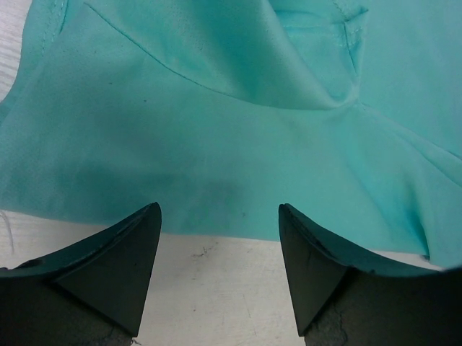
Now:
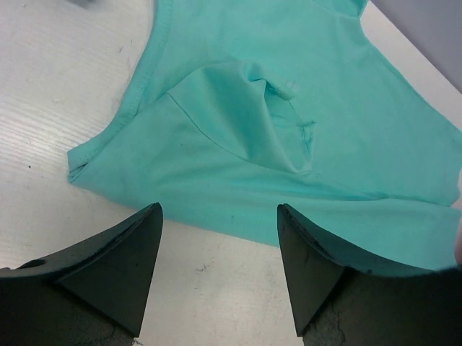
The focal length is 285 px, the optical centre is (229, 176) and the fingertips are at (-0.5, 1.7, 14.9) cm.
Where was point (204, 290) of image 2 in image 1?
[205, 279]
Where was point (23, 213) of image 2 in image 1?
out of view
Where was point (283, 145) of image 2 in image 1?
[310, 64]
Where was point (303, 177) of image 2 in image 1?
[346, 113]
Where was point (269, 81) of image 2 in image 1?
out of view
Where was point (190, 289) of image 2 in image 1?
[188, 280]
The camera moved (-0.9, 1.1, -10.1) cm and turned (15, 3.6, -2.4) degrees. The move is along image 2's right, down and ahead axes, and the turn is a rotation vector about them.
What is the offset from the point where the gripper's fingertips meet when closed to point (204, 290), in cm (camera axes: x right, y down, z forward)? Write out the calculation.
Same point in image 1: (205, 279)
Lens distortion: small
Corrected for the turn = (205, 279) rotated by (-15, -3.6, 2.4) degrees = (175, 374)
Shift in y = 374 - 290 = 84 px
Pixels from centre = 374 - 176 = 198 px
Depth = (focal length * move down - pixels from centre * move ahead) / shift = (285 * 1.1 - 198 * (-10.1)) / 84 = (313.5 - (-1999.8)) / 84 = 2313.3 / 84 = 27.5 cm
Right of the camera = (x - centre x) * depth / focal length = (204 - 229) * 27.5 / 285 = -2.4 cm
Down from the camera = (y - centre y) * depth / focal length = (290 - 176) * 27.5 / 285 = 11.0 cm
From the fingertips = (right, down, depth) - fingertips = (-2.4, 11.0, 27.5) - (-0.5, 1.7, 14.9) = (-1.9, 9.3, 12.6) cm
Between the fingers? no
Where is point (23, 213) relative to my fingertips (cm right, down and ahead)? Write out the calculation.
Same point in image 1: out of view, so can't triangulate
Estimated depth ~ 20.6 cm
Right of the camera ~ -15.1 cm
Down from the camera ~ 2.8 cm
From the fingertips = (right, down, depth) - fingertips = (-15.1, 2.8, 20.6) - (-0.5, 1.7, 14.9) = (-14.6, 1.1, 5.7) cm
Between the fingers? no
